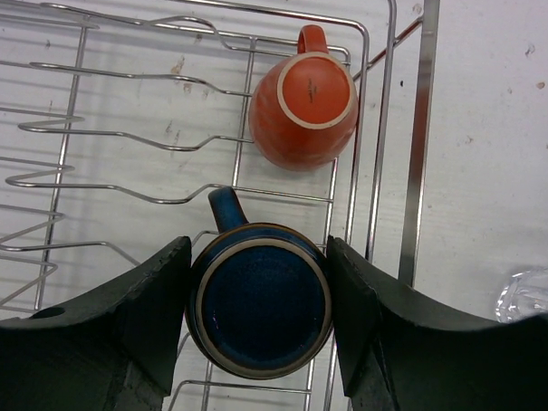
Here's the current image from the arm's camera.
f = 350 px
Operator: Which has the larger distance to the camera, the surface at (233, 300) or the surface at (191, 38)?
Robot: The surface at (191, 38).
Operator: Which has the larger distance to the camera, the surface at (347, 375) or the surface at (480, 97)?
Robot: The surface at (480, 97).
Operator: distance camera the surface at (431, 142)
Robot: 25.4 cm.
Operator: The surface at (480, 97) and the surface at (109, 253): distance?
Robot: 28.9 cm.
